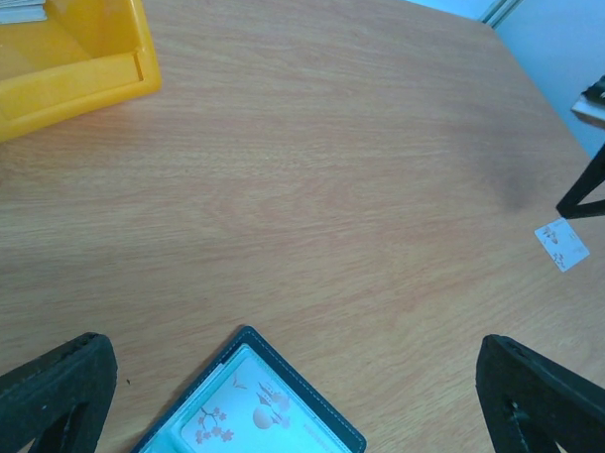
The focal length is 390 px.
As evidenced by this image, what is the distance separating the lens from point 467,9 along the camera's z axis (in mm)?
744

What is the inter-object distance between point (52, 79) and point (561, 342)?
0.47 meters

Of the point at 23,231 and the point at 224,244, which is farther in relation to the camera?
the point at 224,244

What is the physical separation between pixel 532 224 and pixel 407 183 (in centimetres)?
18.3

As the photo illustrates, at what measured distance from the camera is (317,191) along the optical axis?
32.9 centimetres

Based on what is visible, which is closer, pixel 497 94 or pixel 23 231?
pixel 23 231

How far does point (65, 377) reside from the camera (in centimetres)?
7.4

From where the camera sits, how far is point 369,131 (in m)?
0.41

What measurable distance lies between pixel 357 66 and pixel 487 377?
43.1 centimetres

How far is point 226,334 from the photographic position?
237 mm

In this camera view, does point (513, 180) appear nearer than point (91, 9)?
No

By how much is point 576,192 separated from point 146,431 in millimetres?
410

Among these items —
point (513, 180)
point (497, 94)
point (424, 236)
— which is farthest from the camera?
point (497, 94)

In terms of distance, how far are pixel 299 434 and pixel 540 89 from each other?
2.523ft

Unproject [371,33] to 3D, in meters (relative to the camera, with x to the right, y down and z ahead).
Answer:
(0.093, -0.261, 0.518)

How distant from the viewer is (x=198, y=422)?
0.20m

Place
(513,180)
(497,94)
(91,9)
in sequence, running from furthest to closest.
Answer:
(497,94) > (513,180) > (91,9)

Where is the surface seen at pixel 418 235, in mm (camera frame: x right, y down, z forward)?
(106, 8, 359)

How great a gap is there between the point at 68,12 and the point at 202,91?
109mm

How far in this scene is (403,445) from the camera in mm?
252

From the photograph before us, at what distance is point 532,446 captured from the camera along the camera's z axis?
0.08 m

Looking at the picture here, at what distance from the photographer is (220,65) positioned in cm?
35.3

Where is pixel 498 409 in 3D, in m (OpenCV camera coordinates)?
(0.043, 0.040, 0.086)
